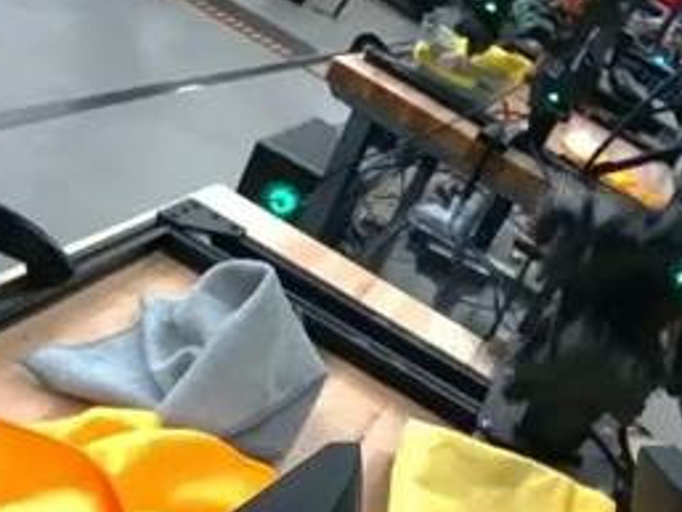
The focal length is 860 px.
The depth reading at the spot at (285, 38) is 5.45 m.
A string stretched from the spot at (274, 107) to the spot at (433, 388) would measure 3.82 m.
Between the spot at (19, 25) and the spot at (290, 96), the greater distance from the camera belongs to the spot at (290, 96).
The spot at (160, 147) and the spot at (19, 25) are 0.98 m apart.
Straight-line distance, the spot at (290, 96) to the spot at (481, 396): 4.07 m.
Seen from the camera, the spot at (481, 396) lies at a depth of 0.74 m.
